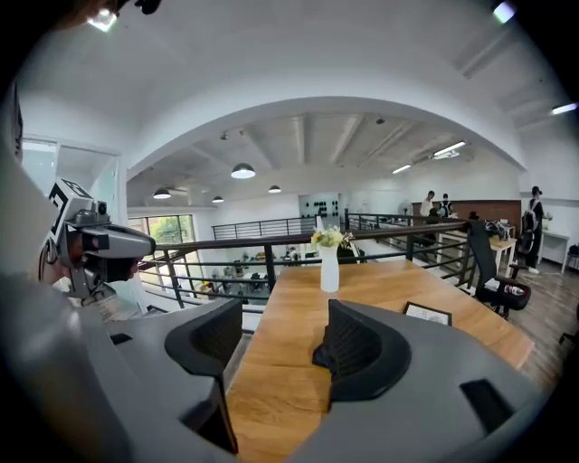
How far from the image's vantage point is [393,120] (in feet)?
8.141

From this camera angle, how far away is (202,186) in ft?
15.123

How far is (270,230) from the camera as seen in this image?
24.173 feet

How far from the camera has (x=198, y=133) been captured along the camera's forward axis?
3.641ft

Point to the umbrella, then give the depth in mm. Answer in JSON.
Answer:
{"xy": [319, 357], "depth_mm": 291}

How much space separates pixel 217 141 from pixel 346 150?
182.13 inches

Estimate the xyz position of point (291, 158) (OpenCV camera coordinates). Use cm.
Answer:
(12.7, -319.3, 556.6)

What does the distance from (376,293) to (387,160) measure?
272.29 inches

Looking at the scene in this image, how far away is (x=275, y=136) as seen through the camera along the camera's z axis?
12.410 feet

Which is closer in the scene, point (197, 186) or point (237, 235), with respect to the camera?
point (197, 186)

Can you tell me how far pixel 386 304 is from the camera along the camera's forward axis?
0.480m

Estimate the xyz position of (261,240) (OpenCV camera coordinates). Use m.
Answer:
(-0.227, 0.078, 1.142)

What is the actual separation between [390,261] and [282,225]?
6.572m

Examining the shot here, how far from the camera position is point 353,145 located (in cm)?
427.9

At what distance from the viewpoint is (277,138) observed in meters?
3.951

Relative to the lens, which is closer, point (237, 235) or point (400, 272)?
point (400, 272)

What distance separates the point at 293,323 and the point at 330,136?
5064 mm
